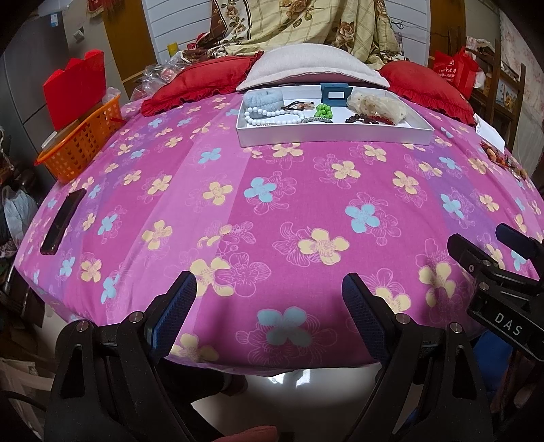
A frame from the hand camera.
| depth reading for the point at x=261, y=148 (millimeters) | 301 |
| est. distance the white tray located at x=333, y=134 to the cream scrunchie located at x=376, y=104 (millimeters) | 132 |
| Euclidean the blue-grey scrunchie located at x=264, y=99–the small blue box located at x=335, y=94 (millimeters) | 158 |
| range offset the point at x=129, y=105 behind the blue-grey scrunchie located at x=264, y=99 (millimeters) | 289 |
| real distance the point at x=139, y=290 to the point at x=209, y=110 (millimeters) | 434 |
